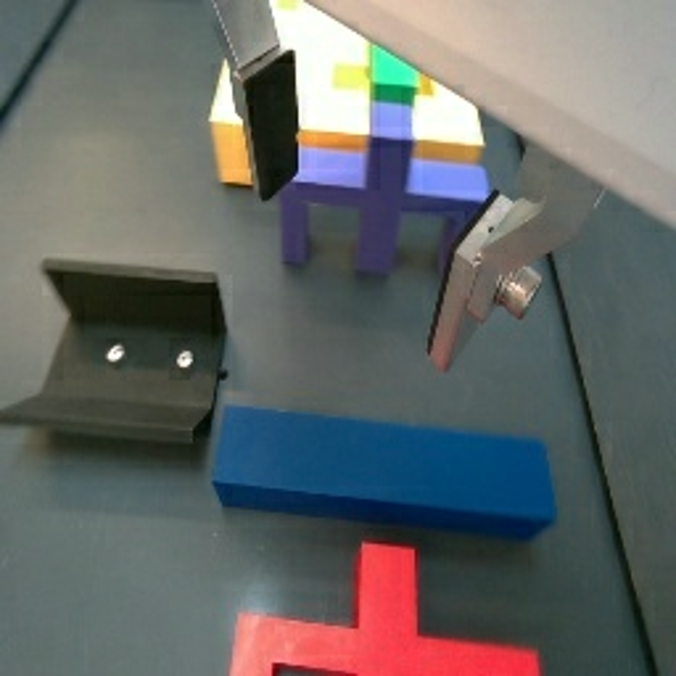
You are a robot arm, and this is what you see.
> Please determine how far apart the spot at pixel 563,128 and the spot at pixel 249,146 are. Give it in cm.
12.0
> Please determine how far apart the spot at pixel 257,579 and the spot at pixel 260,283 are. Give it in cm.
17.2
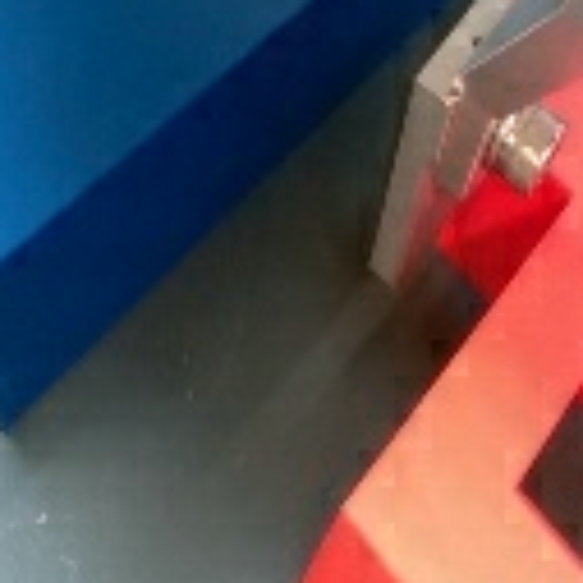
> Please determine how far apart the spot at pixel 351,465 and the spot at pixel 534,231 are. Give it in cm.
4.7
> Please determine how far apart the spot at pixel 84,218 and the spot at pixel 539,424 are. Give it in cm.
7.1
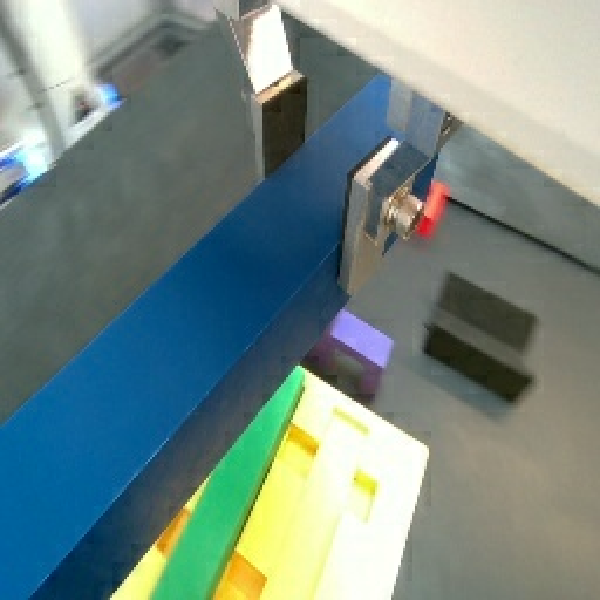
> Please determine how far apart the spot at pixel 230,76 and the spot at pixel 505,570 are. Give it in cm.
57.7
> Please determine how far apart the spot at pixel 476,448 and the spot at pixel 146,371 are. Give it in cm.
41.5
